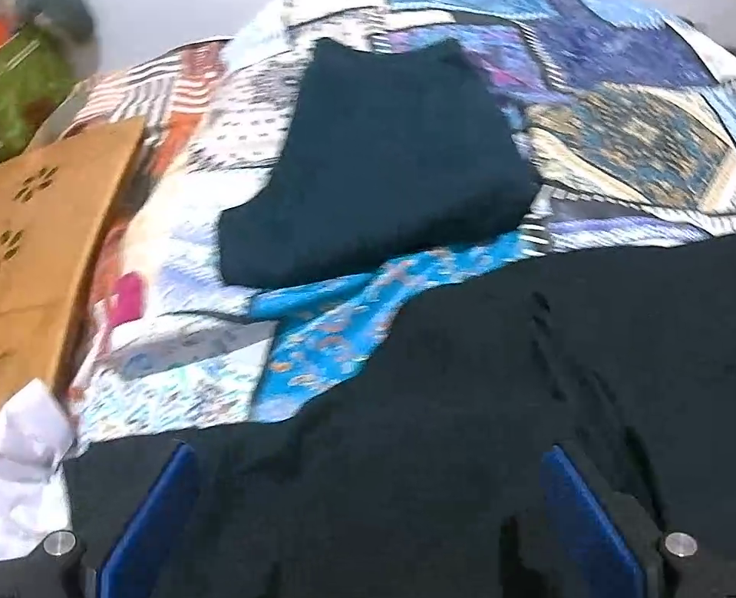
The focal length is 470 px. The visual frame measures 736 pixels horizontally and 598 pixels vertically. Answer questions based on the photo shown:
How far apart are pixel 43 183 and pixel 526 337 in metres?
0.646

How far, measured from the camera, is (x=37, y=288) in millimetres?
409

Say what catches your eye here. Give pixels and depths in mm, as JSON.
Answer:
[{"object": "darker garment", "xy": [384, 170], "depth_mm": 372}, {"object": "wooden lap tray", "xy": [8, 278], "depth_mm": 424}]

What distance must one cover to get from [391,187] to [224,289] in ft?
0.493

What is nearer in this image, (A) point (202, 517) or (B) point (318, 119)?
(A) point (202, 517)

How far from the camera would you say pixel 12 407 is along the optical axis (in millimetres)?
295

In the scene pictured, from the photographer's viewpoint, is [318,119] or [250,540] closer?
[250,540]

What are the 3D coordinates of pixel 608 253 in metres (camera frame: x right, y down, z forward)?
(0.126, -0.025, 0.223)

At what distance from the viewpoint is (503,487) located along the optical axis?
17.3cm

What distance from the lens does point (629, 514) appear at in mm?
75

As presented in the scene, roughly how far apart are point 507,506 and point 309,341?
0.632 ft

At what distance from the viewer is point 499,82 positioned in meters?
0.505

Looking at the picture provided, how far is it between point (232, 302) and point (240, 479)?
125 millimetres

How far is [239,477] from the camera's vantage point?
22.6cm

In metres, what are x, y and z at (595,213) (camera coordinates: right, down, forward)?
(0.144, -0.056, 0.271)

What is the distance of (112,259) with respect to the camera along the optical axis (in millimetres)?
469

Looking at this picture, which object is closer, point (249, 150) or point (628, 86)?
point (628, 86)

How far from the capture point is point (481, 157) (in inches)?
13.34
